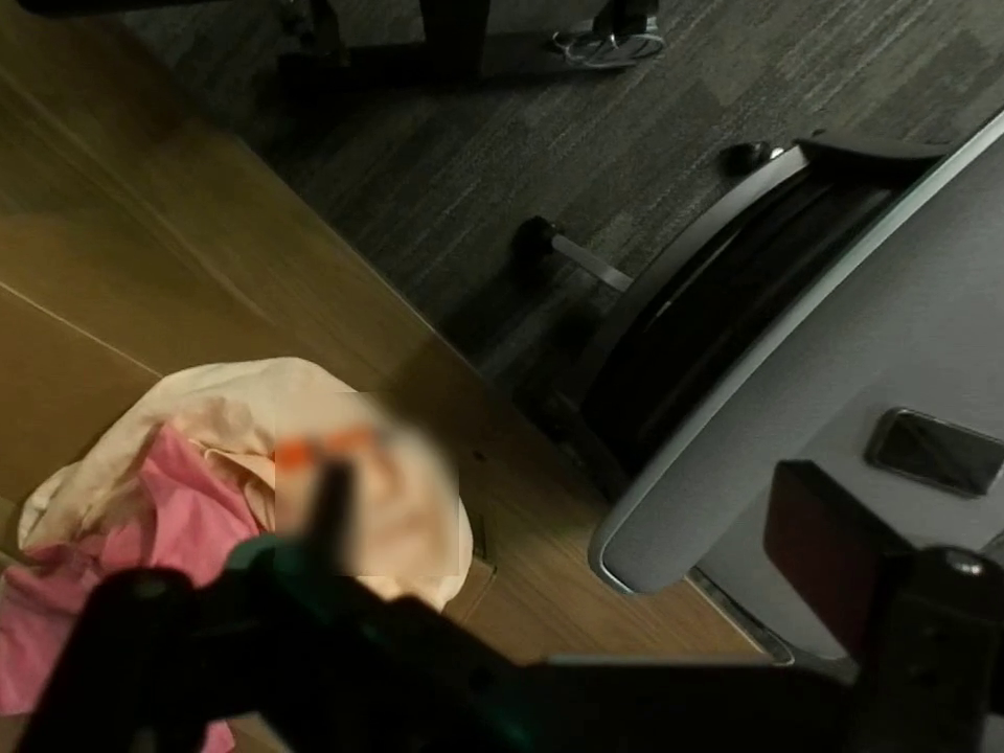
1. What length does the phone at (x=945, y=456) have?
It's about 0.161 meters long.
